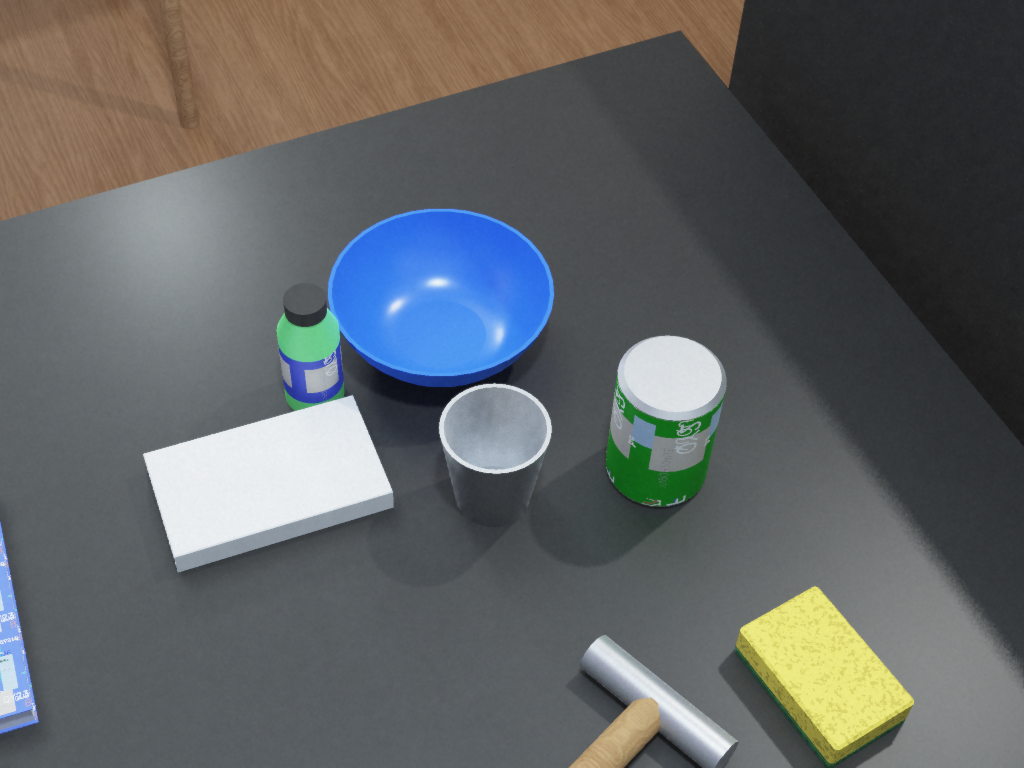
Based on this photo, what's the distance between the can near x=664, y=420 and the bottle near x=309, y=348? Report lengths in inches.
My estimate is 10.2 inches.
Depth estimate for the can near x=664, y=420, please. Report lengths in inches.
The depth is 39.9 inches.
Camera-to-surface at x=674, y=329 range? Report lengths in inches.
That's 47.4 inches.
